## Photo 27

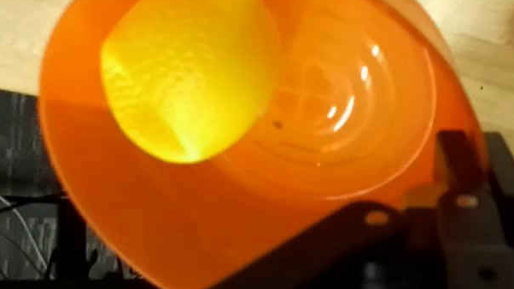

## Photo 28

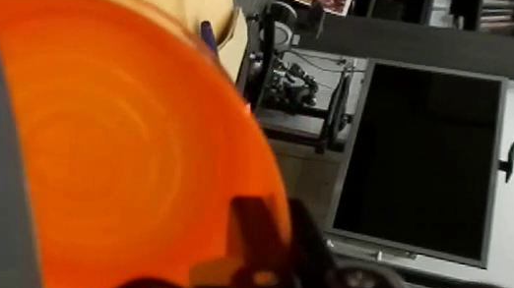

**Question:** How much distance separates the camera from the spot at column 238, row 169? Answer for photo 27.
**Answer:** Somewhere near 20.9 centimetres.

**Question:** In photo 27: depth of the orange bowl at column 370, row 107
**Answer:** The camera is 19.0 centimetres from the orange bowl at column 370, row 107.

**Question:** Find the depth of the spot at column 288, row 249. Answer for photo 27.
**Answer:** 11.0 centimetres from the camera.

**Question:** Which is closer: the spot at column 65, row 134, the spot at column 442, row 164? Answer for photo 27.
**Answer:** Closer: the spot at column 442, row 164

